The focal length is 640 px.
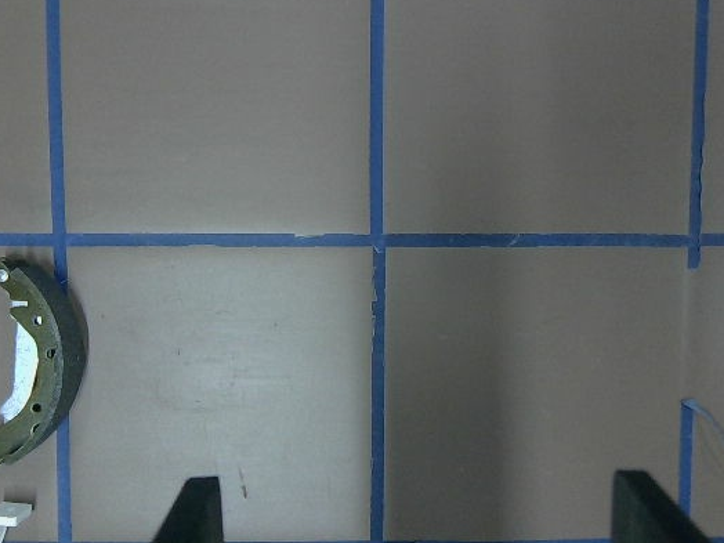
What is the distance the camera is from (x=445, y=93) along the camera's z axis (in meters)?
0.479

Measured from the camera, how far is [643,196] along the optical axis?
0.487 m

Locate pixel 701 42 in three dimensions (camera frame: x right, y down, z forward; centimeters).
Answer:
(25.6, -17.3, 47.9)

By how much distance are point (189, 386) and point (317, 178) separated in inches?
7.33

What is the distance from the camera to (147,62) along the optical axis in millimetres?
475

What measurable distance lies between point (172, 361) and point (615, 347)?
34.1 centimetres

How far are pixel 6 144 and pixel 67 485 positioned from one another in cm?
26.4

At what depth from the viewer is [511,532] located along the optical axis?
0.506 m

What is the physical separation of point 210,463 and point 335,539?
11.4 centimetres

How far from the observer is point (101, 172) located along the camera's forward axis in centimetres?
48.1

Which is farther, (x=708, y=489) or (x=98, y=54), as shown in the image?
(x=708, y=489)

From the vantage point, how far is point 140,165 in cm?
48.1

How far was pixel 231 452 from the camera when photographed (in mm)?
498

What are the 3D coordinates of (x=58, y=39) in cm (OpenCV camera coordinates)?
(-22.5, -17.3, 47.2)

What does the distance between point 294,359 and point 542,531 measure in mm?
236

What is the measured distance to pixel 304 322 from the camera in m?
0.491

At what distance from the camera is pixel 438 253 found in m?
0.488

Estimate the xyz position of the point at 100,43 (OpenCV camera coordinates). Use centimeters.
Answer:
(-19.5, -17.0, 47.3)

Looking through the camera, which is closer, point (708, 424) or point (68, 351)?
point (68, 351)

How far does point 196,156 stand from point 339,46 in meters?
0.135
